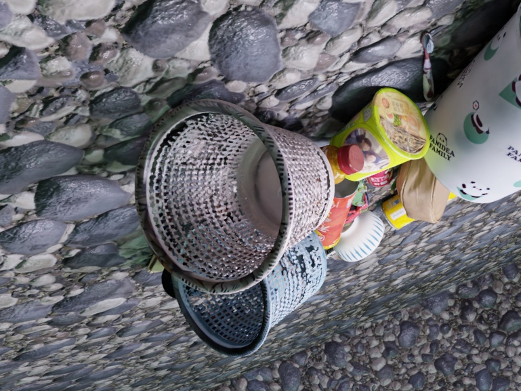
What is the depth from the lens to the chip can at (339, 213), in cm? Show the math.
Opposite edges: (353, 181), (325, 249)
Actual size across the view ~ 13.4 cm
Apparent size = sqrt((353 - 325)**2 + (249 - 181)**2) = 74 px
Focal length ~ 620 px
Distance from the camera = focal length * actual size / apparent size = 620 * 13.4 / 74 = 112.3 cm
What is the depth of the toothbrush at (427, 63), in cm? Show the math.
Opposite edges: (427, 31), (429, 101)
Actual size across the view ~ 9.8 cm
Apparent size = sqrt((429 - 427)**2 + (101 - 31)**2) = 70 px
Distance from the camera = focal length * actual size / apparent size = 620 * 9.8 / 70 = 86.8 cm
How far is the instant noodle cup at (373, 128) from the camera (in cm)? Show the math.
Opposite edges: (330, 145), (416, 104)
Actual size across the view ~ 14.0 cm
Apparent size = sqrt((416 - 330)**2 + (145 - 104)**2) = 95 px
Distance from the camera = focal length * actual size / apparent size = 620 * 14.0 / 95 = 91.4 cm
